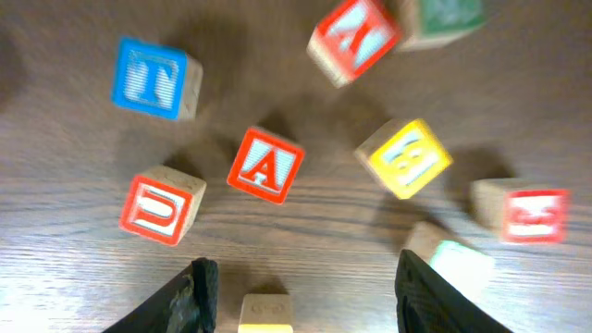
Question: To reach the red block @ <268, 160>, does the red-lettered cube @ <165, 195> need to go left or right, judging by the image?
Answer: Right.

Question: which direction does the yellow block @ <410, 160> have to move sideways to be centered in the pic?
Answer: Left.

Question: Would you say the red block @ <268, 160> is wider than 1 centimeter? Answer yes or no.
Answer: Yes.

